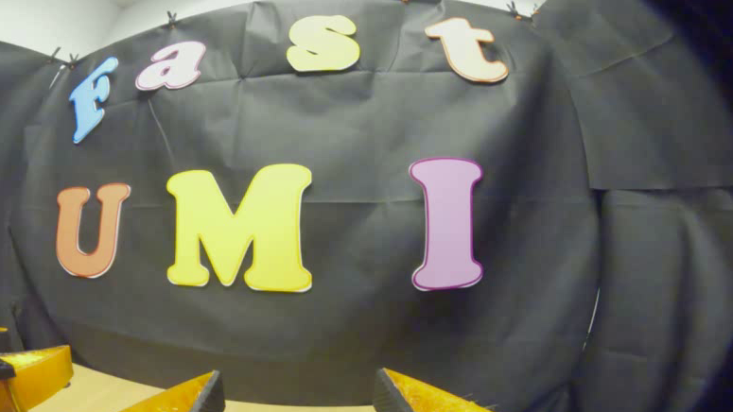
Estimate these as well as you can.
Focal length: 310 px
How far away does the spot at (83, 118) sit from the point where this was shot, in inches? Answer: 24.7
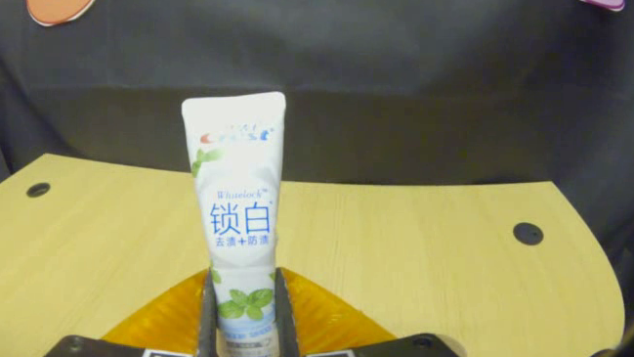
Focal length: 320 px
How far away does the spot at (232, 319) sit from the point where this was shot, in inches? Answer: 4.5
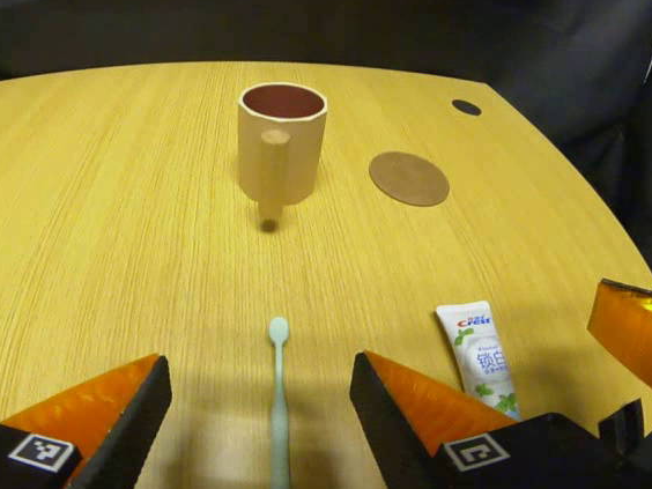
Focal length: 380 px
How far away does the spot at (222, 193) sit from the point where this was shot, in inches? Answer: 12.3
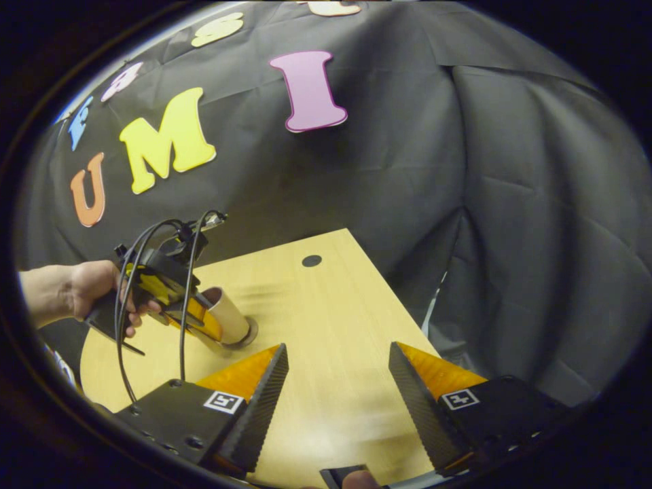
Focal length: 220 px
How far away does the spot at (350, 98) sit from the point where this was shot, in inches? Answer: 18.4
